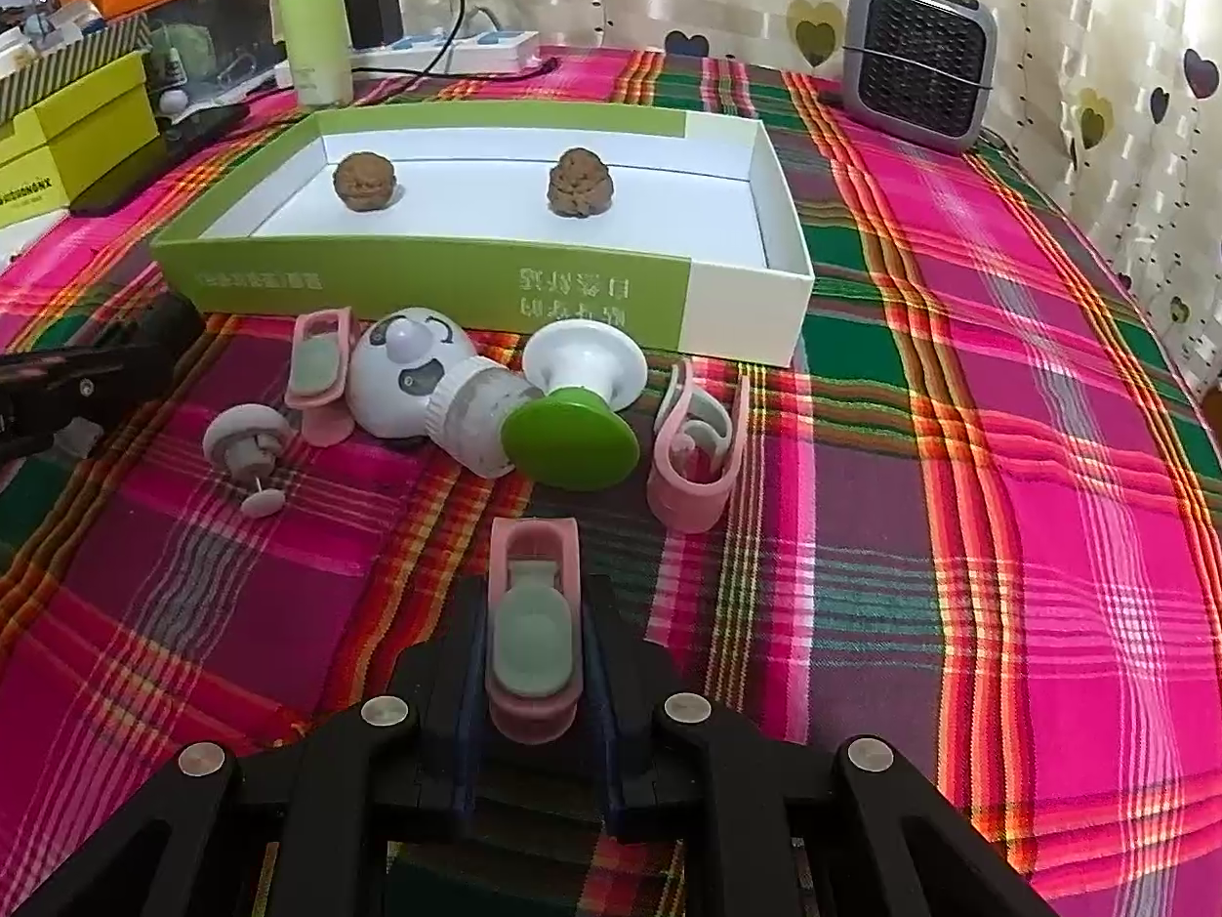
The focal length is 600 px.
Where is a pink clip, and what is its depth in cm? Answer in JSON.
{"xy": [696, 464], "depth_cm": 14.5}
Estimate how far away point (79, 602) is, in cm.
13.7
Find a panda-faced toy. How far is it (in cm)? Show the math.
Location: (403, 354)
Endpoints: (365, 430), (438, 312)
Size in the image = √((438 - 365)² + (430 - 312)²) = 139 px
Real size ≈ 4.0 cm
Depth = focal length · real size / size in the image = 600 · 4.0 / 139 = 17.3 cm
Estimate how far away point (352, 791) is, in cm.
6.2
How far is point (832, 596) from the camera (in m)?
0.130
